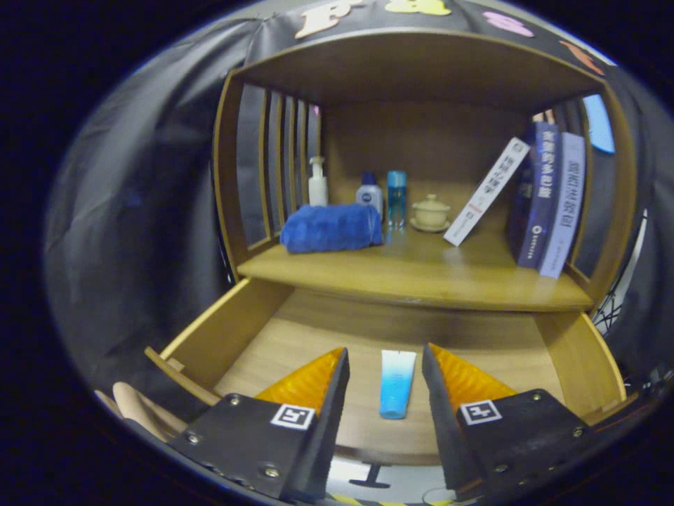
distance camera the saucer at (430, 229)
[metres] 0.435 m
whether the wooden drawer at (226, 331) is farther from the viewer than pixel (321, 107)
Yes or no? No
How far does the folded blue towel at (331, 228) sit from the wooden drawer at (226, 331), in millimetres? 240 mm
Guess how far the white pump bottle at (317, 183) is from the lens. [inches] 19.7 in
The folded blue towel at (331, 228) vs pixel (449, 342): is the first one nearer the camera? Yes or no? No
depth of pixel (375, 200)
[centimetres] 50.0 cm
